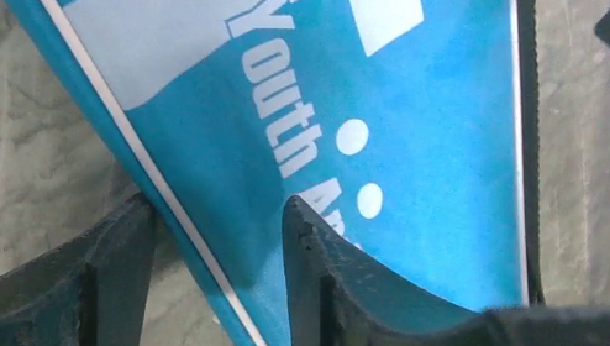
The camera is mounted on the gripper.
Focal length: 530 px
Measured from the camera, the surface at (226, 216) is 15.5 cm away.
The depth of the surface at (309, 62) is 15.7 cm.
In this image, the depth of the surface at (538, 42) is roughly 23.5 cm.
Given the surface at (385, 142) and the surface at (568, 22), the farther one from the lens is the surface at (568, 22).
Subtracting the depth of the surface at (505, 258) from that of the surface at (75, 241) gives -14.2 cm.
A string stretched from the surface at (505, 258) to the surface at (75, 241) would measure 19.3 cm.
